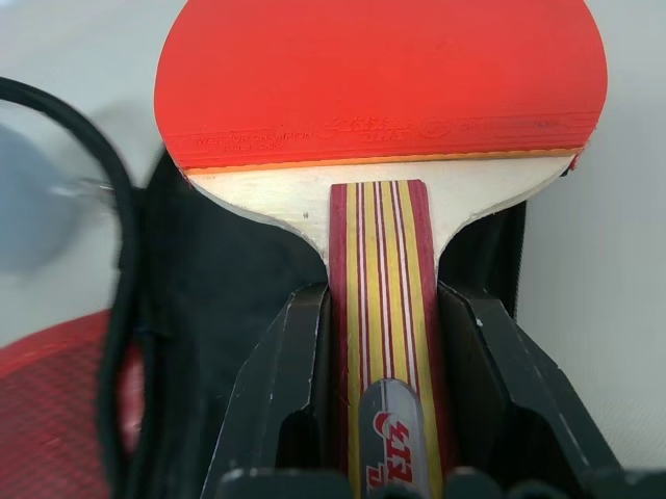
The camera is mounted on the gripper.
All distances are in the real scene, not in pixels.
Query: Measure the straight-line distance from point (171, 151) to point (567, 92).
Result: Approx. 0.113m.
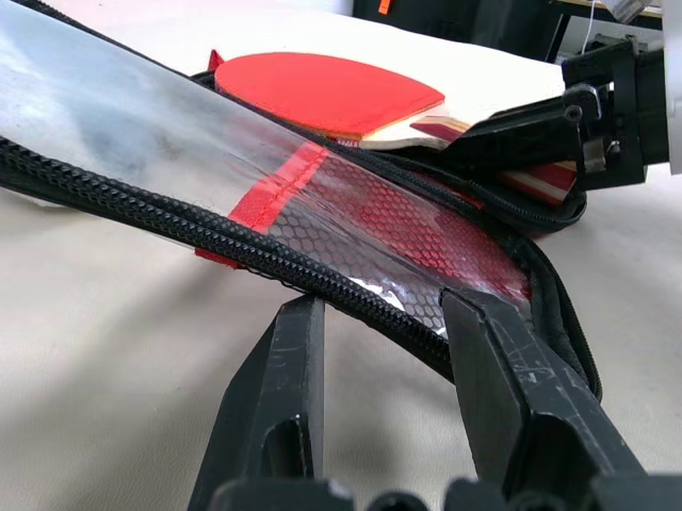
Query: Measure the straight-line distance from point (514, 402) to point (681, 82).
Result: Approx. 0.171m.
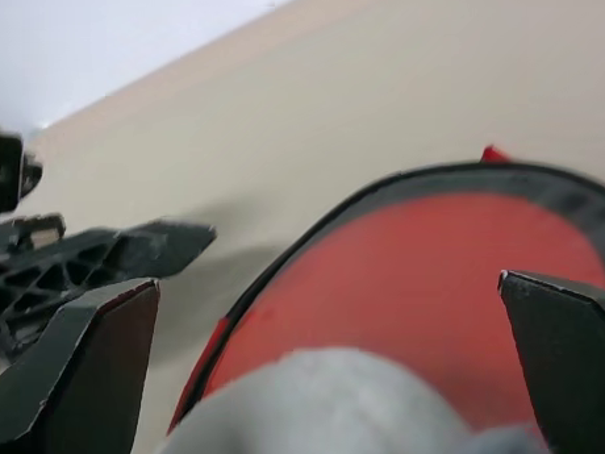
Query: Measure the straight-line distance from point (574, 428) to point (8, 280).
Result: Approx. 0.225m.
